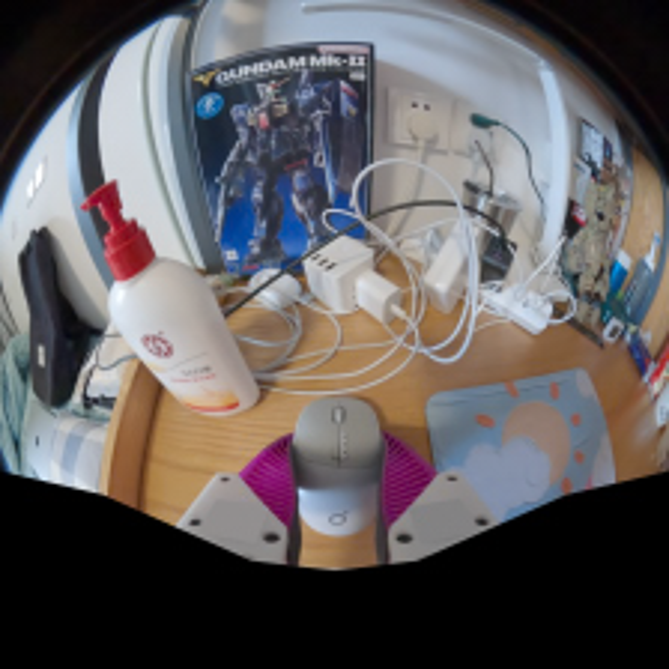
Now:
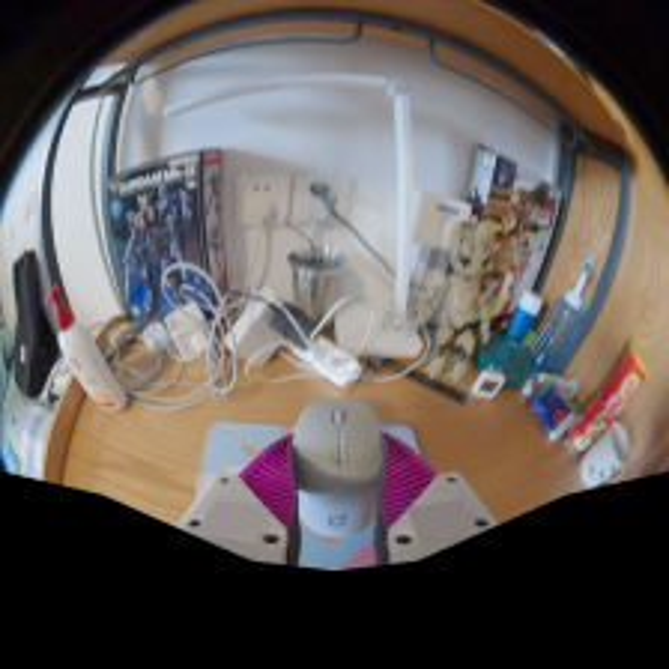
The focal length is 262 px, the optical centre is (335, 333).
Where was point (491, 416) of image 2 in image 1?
[616, 359]
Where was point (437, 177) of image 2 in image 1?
[561, 137]
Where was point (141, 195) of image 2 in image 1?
[266, 83]
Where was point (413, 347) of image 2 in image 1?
[564, 292]
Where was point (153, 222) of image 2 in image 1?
[286, 119]
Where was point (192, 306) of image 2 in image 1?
[344, 239]
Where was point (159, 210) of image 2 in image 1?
[300, 102]
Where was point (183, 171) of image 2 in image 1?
[344, 60]
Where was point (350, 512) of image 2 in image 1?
moved
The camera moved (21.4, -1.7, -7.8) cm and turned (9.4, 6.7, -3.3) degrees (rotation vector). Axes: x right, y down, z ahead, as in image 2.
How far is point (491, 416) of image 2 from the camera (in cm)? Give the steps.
Same point in image 1: (616, 359)
Lens distortion: too large to triangulate
Depth ≈ 34.7 cm
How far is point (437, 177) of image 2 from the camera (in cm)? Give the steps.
Same point in image 1: (561, 137)
Lens distortion: too large to triangulate
Depth ≈ 36.3 cm
